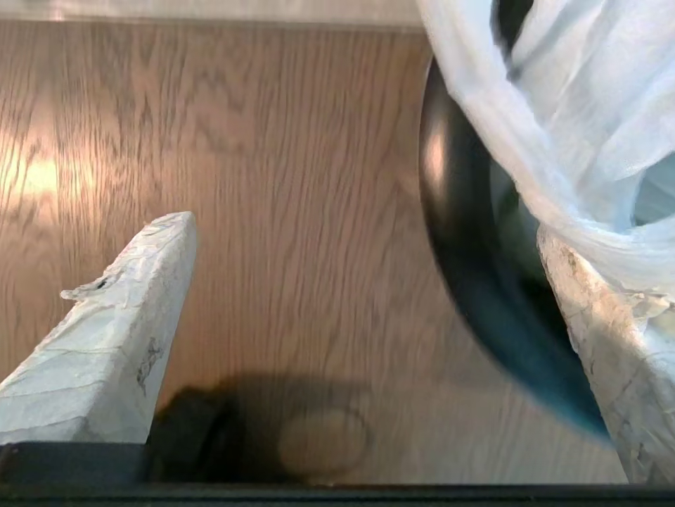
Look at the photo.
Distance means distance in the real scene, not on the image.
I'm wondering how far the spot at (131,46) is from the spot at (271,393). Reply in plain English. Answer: The distance is about 414 millimetres.
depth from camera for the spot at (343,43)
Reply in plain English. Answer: Roughly 453 millimetres from the viewpoint.
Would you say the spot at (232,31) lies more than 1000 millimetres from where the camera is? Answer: no
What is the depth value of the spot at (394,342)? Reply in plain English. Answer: 495 millimetres, roughly.
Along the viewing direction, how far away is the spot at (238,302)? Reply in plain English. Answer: Depth: 516 millimetres.
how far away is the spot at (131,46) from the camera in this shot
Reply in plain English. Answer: 485 millimetres from the camera.
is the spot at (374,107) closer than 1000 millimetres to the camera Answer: yes
